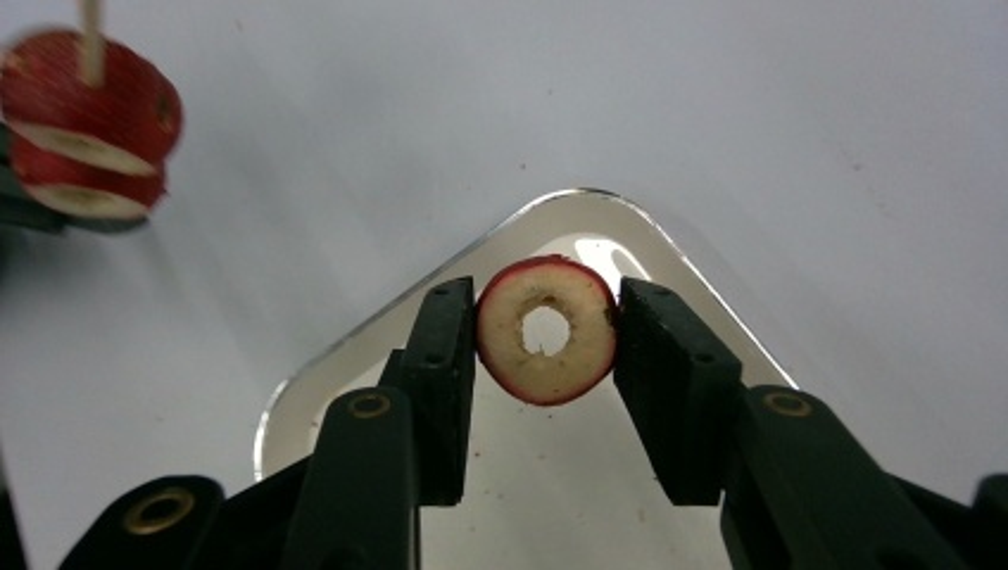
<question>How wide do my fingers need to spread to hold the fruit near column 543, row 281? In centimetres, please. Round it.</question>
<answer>2 cm wide.</answer>
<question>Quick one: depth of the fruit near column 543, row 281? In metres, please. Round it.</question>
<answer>The fruit near column 543, row 281 sits about 0.09 m away.</answer>
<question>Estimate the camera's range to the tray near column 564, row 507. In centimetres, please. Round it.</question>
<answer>I'd say 16 cm.</answer>
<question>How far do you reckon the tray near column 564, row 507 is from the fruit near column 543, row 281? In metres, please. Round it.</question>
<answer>Best guess: 0.10 m.</answer>
